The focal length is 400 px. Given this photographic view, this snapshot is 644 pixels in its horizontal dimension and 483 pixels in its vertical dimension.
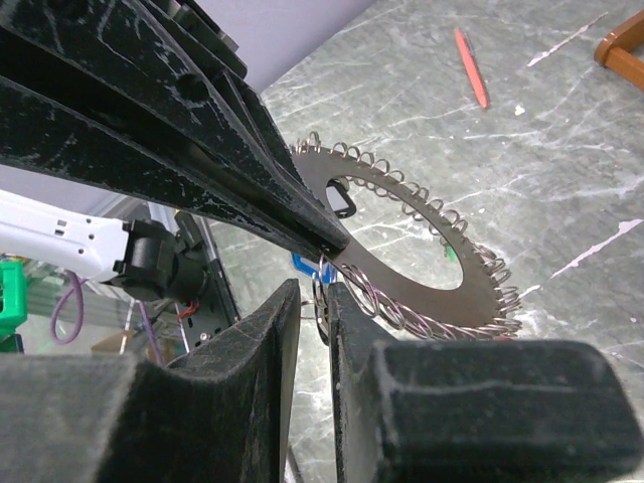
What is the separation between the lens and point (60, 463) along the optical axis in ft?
0.092

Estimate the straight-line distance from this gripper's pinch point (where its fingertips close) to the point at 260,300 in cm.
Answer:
39.5

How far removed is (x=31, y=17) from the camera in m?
0.079

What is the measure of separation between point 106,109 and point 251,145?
4.1cm

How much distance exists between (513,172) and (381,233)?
166 millimetres

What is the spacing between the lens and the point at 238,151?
0.122 meters

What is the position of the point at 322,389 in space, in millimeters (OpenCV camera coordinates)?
(-8, 172, 449)

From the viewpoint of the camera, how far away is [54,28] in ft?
0.270

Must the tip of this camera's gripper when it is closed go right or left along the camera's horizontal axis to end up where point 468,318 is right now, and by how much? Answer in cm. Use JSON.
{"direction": "right", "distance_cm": 6.5}

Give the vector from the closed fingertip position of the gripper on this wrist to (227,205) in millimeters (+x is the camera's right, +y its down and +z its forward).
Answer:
(-31, -28, -18)

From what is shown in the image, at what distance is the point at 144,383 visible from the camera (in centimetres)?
3.2

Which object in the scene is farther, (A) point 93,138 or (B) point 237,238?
(B) point 237,238

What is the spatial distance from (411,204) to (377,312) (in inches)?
4.48

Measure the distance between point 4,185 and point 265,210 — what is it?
71.8 centimetres

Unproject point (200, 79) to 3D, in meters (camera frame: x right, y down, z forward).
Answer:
(-0.035, -0.043, 0.107)

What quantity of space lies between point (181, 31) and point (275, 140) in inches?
2.10

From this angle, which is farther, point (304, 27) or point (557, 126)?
point (304, 27)

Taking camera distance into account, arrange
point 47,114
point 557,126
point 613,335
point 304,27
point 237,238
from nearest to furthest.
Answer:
point 47,114 → point 613,335 → point 557,126 → point 237,238 → point 304,27

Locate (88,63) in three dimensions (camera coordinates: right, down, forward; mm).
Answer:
(-55, -40, 90)

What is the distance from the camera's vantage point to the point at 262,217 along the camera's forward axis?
0.453 feet

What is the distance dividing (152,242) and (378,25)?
0.470 m

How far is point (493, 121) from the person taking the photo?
0.481 meters

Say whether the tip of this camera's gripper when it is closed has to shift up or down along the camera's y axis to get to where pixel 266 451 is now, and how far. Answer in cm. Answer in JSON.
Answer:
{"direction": "down", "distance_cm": 1.9}

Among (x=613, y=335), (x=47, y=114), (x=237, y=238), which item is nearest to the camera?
(x=47, y=114)

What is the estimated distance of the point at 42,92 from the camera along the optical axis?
98 mm

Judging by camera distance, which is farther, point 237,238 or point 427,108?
point 237,238

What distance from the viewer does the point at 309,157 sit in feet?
0.736
